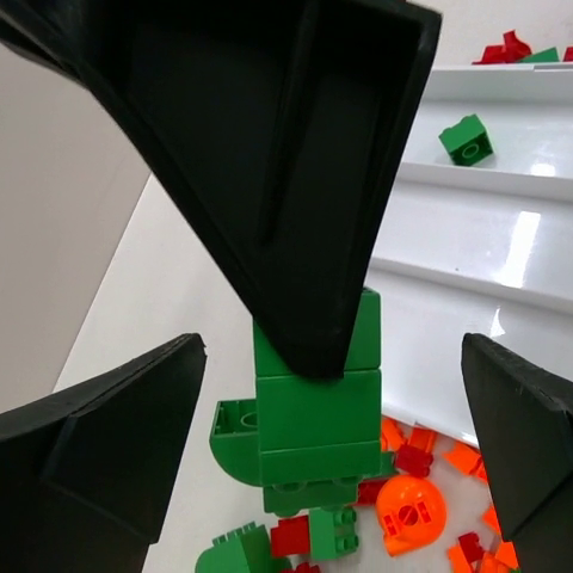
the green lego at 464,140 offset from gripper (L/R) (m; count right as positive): 0.096
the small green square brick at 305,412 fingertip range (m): 0.031
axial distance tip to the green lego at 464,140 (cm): 23.1
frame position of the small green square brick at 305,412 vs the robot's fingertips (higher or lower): lower
